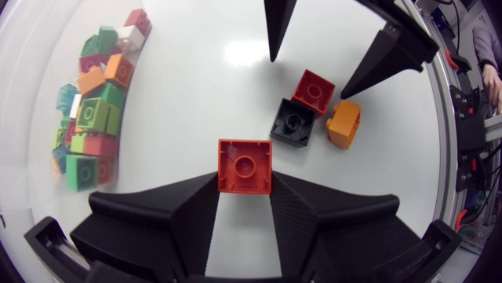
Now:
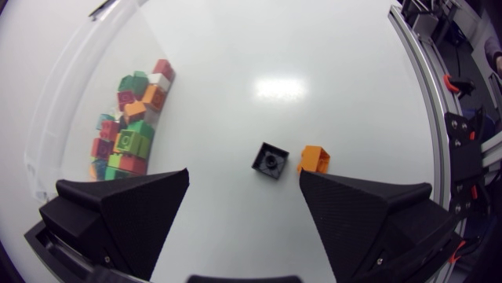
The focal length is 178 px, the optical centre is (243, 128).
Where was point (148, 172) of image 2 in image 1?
[121, 154]
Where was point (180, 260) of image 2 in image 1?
hidden
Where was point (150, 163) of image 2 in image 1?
[123, 140]
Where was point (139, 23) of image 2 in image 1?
out of view
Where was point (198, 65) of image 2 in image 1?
[179, 15]
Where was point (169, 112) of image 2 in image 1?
[144, 72]
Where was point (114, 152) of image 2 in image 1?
[76, 132]
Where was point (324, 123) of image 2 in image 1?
[342, 79]
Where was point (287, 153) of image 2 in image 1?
[313, 111]
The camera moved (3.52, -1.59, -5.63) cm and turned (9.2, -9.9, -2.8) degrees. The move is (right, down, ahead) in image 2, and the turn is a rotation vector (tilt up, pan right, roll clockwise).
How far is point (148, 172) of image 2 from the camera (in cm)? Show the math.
Same point in image 1: (121, 154)
Lens distortion: too large to triangulate
Depth by eye ~ 24.0 cm
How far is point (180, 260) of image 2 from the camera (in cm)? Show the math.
Same point in image 1: hidden, so can't triangulate
Depth by eye ~ 18.2 cm
